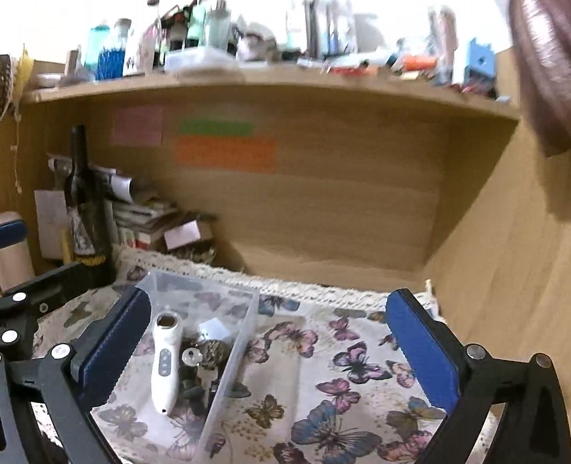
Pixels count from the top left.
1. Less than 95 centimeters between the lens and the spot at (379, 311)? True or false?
True
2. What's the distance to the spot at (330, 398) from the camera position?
Approximately 29.1 centimeters
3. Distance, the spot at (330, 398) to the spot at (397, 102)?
Approximately 36.5 centimeters
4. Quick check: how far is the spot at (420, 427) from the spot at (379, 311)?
Approximately 22.7 centimeters
